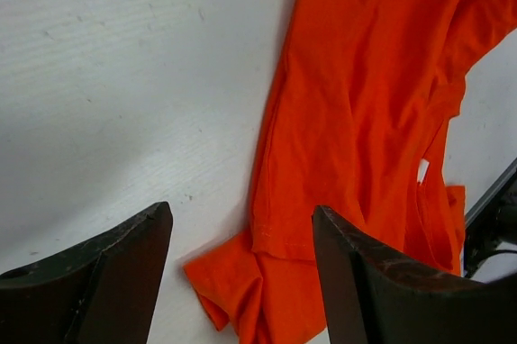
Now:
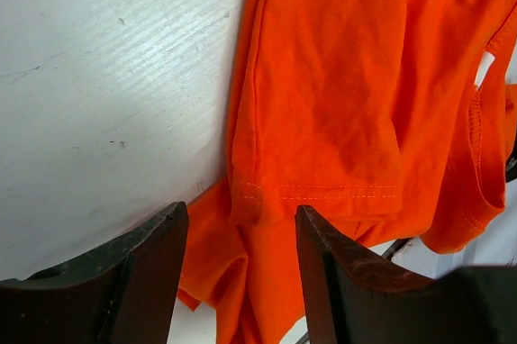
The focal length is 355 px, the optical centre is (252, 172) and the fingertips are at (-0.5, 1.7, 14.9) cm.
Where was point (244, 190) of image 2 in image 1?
[262, 229]
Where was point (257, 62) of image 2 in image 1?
[269, 155]
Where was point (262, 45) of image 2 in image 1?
[272, 145]
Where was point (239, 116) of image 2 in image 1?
[258, 185]
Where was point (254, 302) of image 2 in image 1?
[267, 313]
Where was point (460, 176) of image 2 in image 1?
[417, 247]
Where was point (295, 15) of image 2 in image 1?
[290, 130]
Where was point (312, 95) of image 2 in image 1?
[302, 177]
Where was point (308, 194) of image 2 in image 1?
[302, 243]
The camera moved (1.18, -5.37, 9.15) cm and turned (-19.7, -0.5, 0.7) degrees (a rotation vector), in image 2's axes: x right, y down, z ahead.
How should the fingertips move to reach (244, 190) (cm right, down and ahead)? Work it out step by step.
Match in image 1: (262, 229)
Lens distortion: small
With the camera's turn undone = (262, 229) rotated by (19.7, 0.5, -0.7) degrees = (265, 106)
Disparity in y = 106 - 190 = -84 px
Pixels from centre = 106 - 172 = -66 px
Depth = (focal length · move down - pixels from centre · move ahead) / disparity = (355 · (-5.37) - (-66) · 9.15) / (-84) = (-1906.35 - (-603.9)) / (-84) = -1302.45 / (-84) = 15.5 cm
Right of the camera = (x - centre x) · depth / focal length = (244 - 252) · 15.5 / 355 = -0.3 cm
Down from the camera = (y - centre y) · depth / focal length = (190 - 172) · 15.5 / 355 = 0.8 cm
Offset = (right, down, depth) - fingertips = (-0.3, 0.8, 15.5) - (-0.5, 1.7, 14.9) = (0.2, -0.9, 0.6) cm
Between the fingers? maybe
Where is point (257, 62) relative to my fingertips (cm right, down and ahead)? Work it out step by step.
Match in image 1: (269, 155)
Lens distortion: small
With the camera's turn undone = (269, 155) rotated by (19.7, 0.5, -0.7) degrees = (273, 25)
Disparity in y = 25 - 62 = -37 px
Pixels from centre = 25 - 172 = -147 px
Depth = (focal length · move down - pixels from centre · move ahead) / disparity = (355 · (-5.37) - (-147) · 9.15) / (-37) = (-1906.35 - (-1345.05)) / (-37) = -561.3 / (-37) = 15.2 cm
Right of the camera = (x - centre x) · depth / focal length = (257 - 252) · 15.2 / 355 = 0.2 cm
Down from the camera = (y - centre y) · depth / focal length = (62 - 172) · 15.2 / 355 = -4.7 cm
Offset = (right, down, depth) - fingertips = (0.2, -4.7, 15.2) - (-0.5, 1.7, 14.9) = (0.7, -6.4, 0.3) cm
Between the fingers? no
